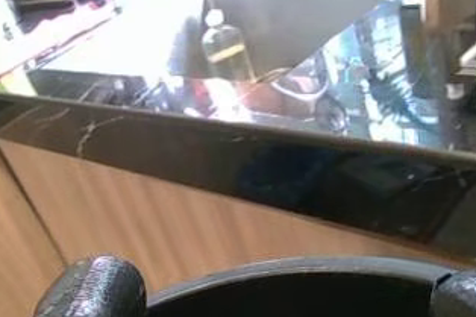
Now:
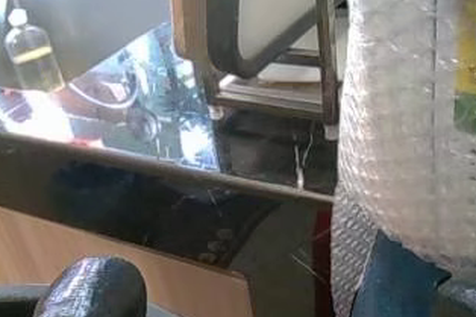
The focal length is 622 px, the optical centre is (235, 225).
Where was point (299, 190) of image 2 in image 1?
out of view
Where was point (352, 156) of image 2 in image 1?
out of view
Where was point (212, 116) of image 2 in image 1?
[451, 95]
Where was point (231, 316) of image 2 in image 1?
hidden
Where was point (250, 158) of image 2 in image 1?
out of view
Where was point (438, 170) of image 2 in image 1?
out of view
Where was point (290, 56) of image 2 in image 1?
out of view
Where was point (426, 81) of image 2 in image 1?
out of view
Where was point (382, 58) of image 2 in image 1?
out of view
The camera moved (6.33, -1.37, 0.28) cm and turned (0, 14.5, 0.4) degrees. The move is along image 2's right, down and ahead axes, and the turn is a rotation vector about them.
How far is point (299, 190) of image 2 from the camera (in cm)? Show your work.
Same point in image 1: out of view, so can't triangulate
Depth ~ 43.6 cm
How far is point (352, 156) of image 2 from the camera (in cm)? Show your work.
Same point in image 1: out of view, so can't triangulate
Depth ~ 26.2 cm
